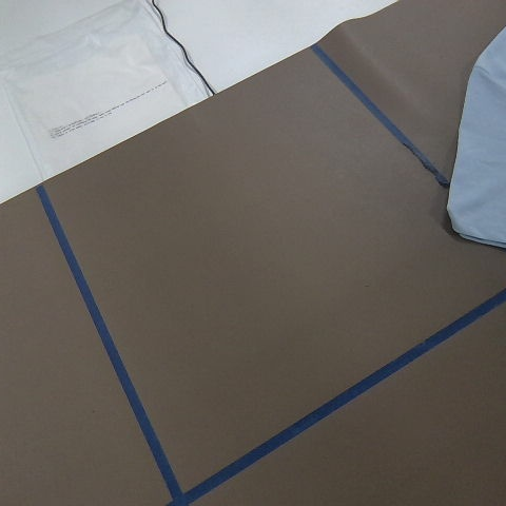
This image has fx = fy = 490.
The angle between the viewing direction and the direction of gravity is 26°.
